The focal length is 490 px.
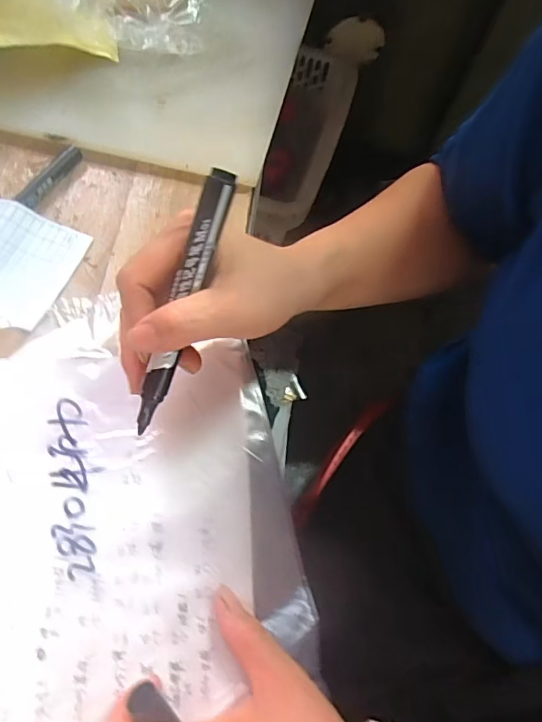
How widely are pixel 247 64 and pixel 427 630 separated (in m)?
0.544

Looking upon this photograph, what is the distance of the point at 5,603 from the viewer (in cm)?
26.2

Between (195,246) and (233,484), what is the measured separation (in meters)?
0.149

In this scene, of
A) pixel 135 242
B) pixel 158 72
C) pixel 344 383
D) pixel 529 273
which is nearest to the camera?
pixel 529 273

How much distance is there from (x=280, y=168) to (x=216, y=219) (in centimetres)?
77.7

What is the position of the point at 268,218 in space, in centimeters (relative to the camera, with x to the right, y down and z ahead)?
(-0.8, -22.3, 74.6)

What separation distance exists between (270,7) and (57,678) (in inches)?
23.27

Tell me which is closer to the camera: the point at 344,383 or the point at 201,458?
the point at 201,458

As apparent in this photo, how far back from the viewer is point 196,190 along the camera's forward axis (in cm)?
39.9

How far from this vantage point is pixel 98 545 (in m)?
0.277

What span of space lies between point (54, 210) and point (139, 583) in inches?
11.09

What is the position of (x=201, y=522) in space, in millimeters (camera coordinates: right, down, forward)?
(-42, 92, 291)

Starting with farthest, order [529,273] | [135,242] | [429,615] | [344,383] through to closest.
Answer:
[344,383], [429,615], [135,242], [529,273]

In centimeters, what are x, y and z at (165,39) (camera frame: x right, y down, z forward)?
(-9.8, -29.5, 42.1)

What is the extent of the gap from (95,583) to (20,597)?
0.128 ft

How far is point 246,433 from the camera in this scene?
0.305m

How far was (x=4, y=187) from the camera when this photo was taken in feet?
1.251

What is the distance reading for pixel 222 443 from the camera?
30.8cm

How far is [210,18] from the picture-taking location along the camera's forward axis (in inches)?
17.01

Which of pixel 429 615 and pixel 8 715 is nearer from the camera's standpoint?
pixel 8 715

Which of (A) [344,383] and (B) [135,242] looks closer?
(B) [135,242]

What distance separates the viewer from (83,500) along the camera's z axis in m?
0.285

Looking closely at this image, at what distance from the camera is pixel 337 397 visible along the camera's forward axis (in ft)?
3.772
